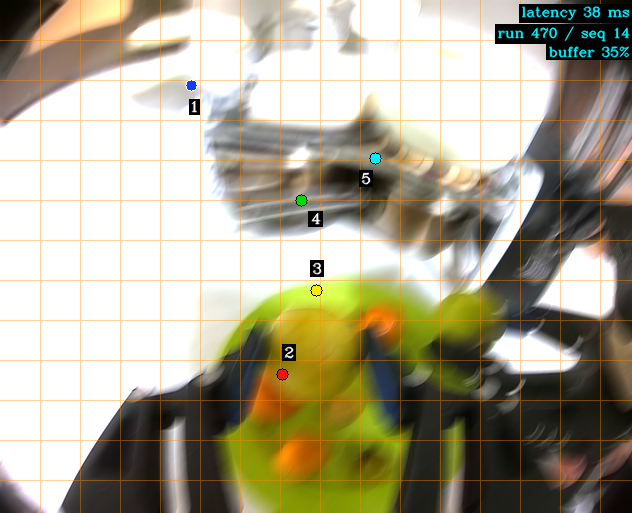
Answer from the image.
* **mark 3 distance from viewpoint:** 230 mm
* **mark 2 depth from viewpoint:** 102 mm
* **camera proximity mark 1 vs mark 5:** Mark 5
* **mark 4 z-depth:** 251 mm
